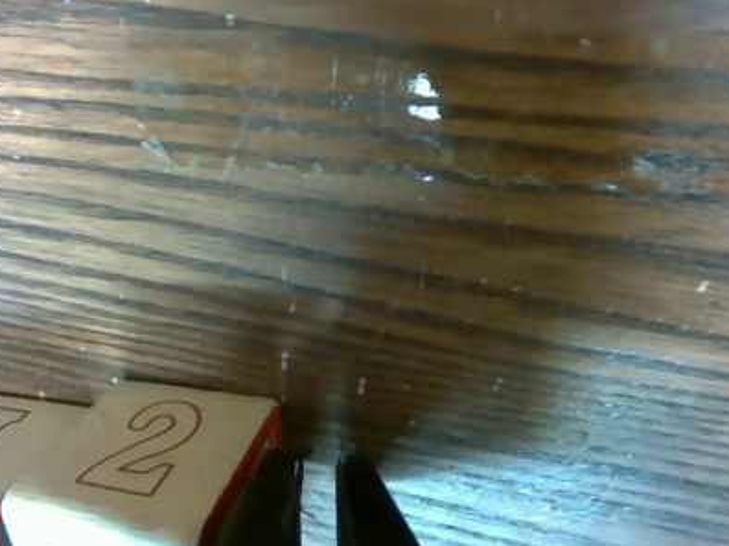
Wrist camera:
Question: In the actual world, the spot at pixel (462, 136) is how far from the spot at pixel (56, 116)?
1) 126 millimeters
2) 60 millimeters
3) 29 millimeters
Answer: 2

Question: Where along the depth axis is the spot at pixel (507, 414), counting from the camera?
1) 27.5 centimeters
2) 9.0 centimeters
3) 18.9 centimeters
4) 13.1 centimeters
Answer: 2

